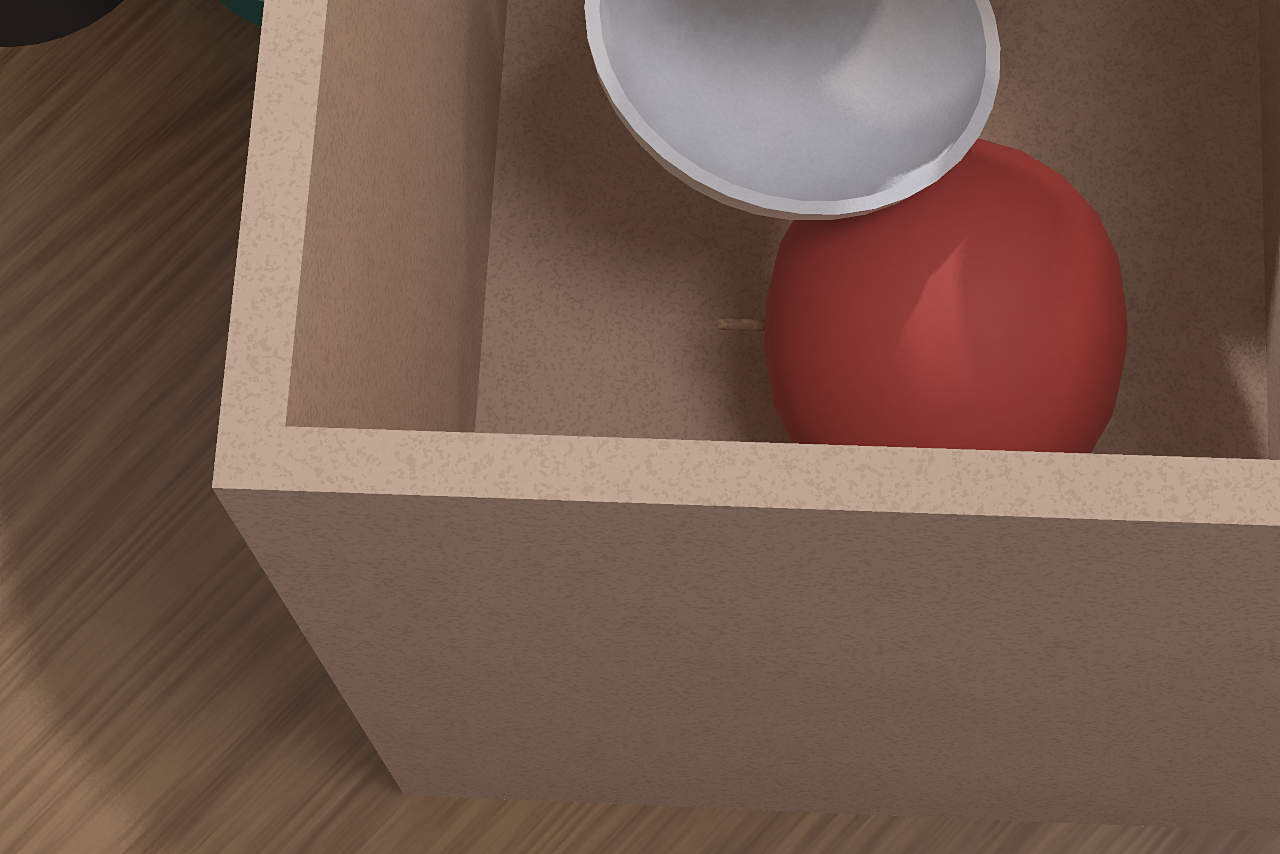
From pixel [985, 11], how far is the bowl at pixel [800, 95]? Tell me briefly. The 3D distance between pixel [985, 11] and the bowl at pixel [800, 95] comes to 0.042 metres.
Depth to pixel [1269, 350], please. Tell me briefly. The camera sees pixel [1269, 350] at a depth of 0.635 metres.
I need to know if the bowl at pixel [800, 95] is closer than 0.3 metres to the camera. no
